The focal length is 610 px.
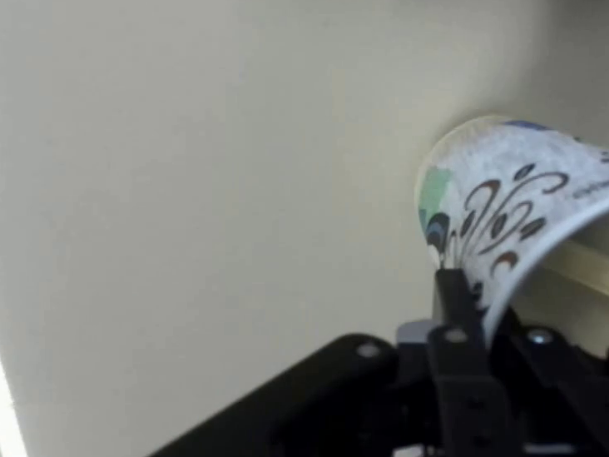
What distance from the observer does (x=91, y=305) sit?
0.272 m

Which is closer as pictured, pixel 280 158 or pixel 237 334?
pixel 280 158

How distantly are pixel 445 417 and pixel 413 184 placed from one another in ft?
0.552

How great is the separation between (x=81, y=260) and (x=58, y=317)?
0.103ft

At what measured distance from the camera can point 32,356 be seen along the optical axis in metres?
0.284

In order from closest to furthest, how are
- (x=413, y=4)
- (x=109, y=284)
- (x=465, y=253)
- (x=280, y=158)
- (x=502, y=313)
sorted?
1. (x=502, y=313)
2. (x=465, y=253)
3. (x=413, y=4)
4. (x=280, y=158)
5. (x=109, y=284)

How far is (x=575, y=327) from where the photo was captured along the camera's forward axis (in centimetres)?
18.8

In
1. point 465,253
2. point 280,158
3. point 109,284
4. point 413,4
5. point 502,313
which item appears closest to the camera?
point 502,313

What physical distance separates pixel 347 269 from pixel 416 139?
2.55 inches

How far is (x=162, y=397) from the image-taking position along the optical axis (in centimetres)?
29.6

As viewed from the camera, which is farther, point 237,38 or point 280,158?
point 280,158

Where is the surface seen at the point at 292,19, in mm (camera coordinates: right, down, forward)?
(-4, -74, 222)

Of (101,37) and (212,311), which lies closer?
(101,37)

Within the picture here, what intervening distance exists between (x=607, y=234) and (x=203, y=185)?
0.495 ft

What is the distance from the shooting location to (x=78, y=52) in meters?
0.226

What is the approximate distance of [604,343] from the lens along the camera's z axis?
182 mm

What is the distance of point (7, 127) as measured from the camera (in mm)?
237

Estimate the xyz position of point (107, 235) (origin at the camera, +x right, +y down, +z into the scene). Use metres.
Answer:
(-0.080, 0.003, 0.258)

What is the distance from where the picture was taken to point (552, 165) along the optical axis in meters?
0.157

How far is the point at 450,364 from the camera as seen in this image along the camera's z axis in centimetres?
11.2

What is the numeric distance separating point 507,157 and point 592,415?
0.329 feet

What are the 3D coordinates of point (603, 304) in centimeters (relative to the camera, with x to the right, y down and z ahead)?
(9.4, 2.4, 18.4)

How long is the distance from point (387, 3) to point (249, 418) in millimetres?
168
